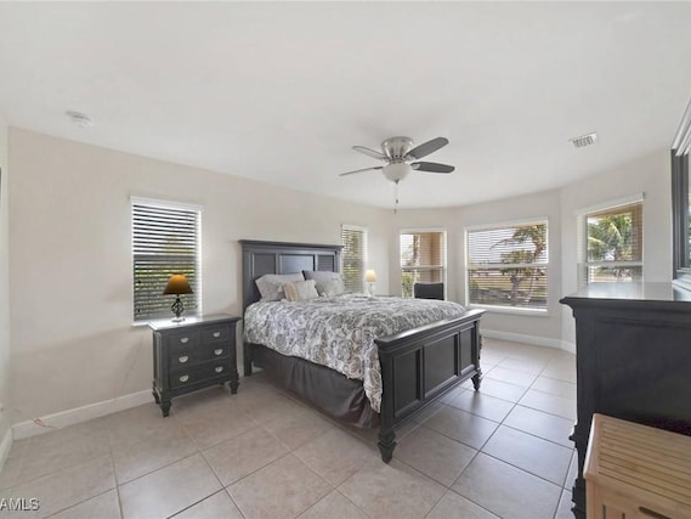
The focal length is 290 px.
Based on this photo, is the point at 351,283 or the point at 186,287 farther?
the point at 351,283

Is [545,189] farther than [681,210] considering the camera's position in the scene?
Yes

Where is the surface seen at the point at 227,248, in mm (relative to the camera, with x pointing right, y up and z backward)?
(-1505, 141, -3705)

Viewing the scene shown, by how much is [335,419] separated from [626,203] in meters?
4.26

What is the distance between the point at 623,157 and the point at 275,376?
15.3 feet

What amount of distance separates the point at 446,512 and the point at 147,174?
12.6 ft

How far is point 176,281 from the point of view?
2924 mm

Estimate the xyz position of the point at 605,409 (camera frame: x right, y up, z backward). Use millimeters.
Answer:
(1207, -694, -1361)

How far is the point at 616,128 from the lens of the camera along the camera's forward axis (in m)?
2.59

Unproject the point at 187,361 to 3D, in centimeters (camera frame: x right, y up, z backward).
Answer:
(-158, -102, -289)

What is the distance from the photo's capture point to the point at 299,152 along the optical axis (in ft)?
9.93

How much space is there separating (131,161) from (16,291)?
4.95 feet

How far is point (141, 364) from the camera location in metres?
3.01

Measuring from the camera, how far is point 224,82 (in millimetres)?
1882

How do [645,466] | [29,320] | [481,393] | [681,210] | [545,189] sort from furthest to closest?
[545,189]
[481,393]
[29,320]
[681,210]
[645,466]

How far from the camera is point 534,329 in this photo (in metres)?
4.96

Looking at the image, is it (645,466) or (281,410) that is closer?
(645,466)

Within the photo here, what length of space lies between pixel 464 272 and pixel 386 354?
13.9ft

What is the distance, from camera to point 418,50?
1.62m

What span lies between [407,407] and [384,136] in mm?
2298

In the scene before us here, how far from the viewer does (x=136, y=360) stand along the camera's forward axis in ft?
9.80

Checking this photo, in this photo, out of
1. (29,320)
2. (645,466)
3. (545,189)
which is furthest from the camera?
(545,189)

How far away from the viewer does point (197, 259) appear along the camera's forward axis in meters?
3.47
